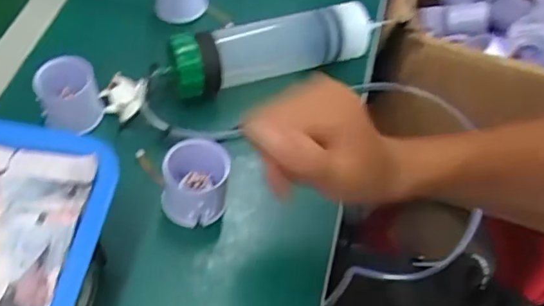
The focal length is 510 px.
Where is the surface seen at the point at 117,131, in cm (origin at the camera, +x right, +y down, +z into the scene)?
(-14.5, -2.0, 46.5)

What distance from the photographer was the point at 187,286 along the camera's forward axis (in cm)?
39.7

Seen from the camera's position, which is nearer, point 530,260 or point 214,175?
point 214,175

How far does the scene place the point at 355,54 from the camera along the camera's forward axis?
574 mm

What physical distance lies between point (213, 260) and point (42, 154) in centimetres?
16.1

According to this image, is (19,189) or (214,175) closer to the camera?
(19,189)

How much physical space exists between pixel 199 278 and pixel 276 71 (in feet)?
0.753

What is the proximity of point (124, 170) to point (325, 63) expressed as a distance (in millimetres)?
229

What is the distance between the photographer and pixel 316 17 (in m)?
0.527

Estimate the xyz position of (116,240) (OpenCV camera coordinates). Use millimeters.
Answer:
(-128, 72, 399)

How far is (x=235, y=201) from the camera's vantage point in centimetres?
44.7

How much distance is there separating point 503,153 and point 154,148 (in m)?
0.270

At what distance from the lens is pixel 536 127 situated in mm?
414

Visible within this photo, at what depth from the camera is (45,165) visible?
0.339 m

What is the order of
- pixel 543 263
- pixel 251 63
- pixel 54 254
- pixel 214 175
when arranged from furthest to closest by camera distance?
pixel 543 263 → pixel 251 63 → pixel 214 175 → pixel 54 254

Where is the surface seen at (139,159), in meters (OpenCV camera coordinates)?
(-0.122, 0.006, 0.455)

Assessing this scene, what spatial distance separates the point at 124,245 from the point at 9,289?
0.120 metres

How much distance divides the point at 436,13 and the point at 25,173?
728 millimetres

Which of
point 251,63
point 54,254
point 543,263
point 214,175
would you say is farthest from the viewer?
point 543,263

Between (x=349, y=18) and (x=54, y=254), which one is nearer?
(x=54, y=254)

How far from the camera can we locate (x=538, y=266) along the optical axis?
2.741 ft

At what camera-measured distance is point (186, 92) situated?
0.479 m

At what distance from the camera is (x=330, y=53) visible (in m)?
0.537
